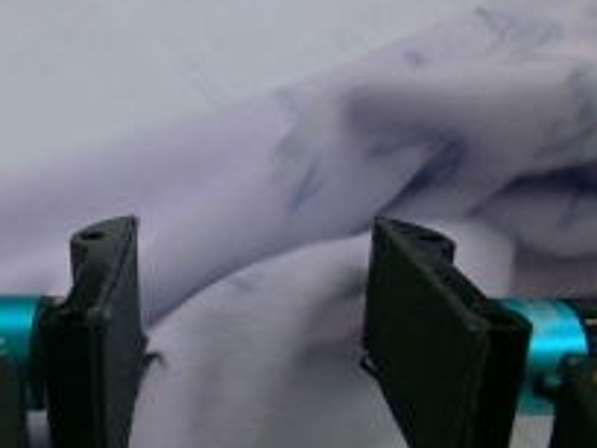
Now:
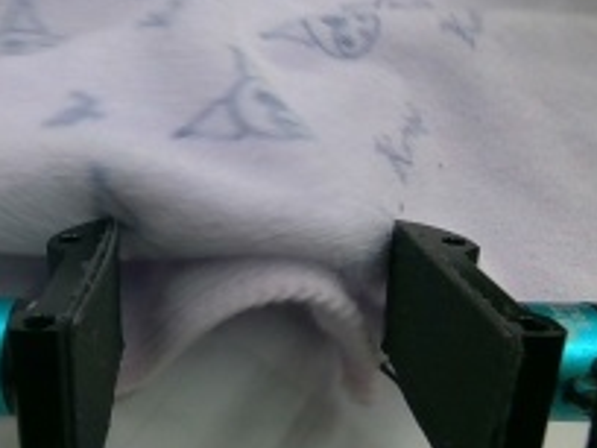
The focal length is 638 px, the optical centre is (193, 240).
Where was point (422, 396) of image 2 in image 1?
on the gripper
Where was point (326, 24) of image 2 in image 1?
out of view
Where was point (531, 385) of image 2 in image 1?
on the gripper
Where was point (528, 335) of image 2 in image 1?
on the gripper
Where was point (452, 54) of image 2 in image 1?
out of view
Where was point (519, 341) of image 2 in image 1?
on the gripper
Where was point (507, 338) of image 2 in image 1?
on the gripper
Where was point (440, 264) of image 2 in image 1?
on the gripper
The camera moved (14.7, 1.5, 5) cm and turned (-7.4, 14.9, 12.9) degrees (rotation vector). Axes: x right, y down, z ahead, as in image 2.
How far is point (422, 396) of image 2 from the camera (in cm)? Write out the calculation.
In image 1: it moves with the camera, so can't triangulate
Depth by eye ≈ 8.2 cm
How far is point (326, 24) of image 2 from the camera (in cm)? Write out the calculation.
In image 1: out of view, so can't triangulate
Depth by eye ≈ 16.7 cm
